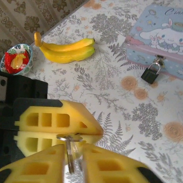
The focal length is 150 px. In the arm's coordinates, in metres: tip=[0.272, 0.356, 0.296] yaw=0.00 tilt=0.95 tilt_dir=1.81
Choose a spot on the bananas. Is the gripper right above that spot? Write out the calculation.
Bananas: at (66, 50)
Going straight down, the gripper lands at: (79, 153)
Gap right in the image: about -0.095 m
Gap up in the image: about 0.320 m
Image right, in the arm's axes = (cos(yaw), sin(yaw)) = (cos(0.00), sin(0.00)) = (1.000, 0.000)
Image up, in the arm's axes = (-sin(yaw), cos(yaw)) = (0.000, 1.000)
Move = gap right * image right + gap up * image up = -0.095 * (1.000, 0.000) + 0.320 * (0.000, 1.000) = (-0.095, 0.320) m
Target = tip + move = (0.272, 0.356) + (-0.095, 0.320) = (0.177, 0.676) m
Distance to move = sqrt((-0.095)^2 + 0.320^2) = 0.334 m
Lined up (within 0.02 m)? 0.334 >= 0.02, so no
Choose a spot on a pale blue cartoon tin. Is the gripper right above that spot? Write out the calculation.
Pale blue cartoon tin: at (164, 39)
Going straight down, the gripper lands at: (79, 153)
Gap right in the image: about 0.147 m
Gap up in the image: about 0.239 m
Image right, in the arm's axes = (cos(yaw), sin(yaw)) = (cos(0.00), sin(0.00)) = (1.000, 0.000)
Image up, in the arm's axes = (-sin(yaw), cos(yaw)) = (0.000, 1.000)
Move = gap right * image right + gap up * image up = 0.147 * (1.000, 0.000) + 0.239 * (0.000, 1.000) = (0.147, 0.239) m
Target = tip + move = (0.272, 0.356) + (0.147, 0.239) = (0.419, 0.595) m
Distance to move = sqrt(0.147^2 + 0.239^2) = 0.281 m
Lined up (within 0.02 m)? 0.281 >= 0.02, so no
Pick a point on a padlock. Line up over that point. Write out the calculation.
Padlock: at (150, 73)
Going straight down, the gripper lands at: (79, 153)
Gap right in the image: about 0.113 m
Gap up in the image: about 0.190 m
Image right, in the arm's axes = (cos(yaw), sin(yaw)) = (cos(0.00), sin(0.00)) = (1.000, 0.000)
Image up, in the arm's axes = (-sin(yaw), cos(yaw)) = (0.000, 1.000)
Move = gap right * image right + gap up * image up = 0.113 * (1.000, 0.000) + 0.190 * (0.000, 1.000) = (0.113, 0.190) m
Target = tip + move = (0.272, 0.356) + (0.113, 0.190) = (0.385, 0.546) m
Distance to move = sqrt(0.113^2 + 0.190^2) = 0.221 m
Lined up before the move (within 0.02 m)? 0.221 >= 0.02, so no
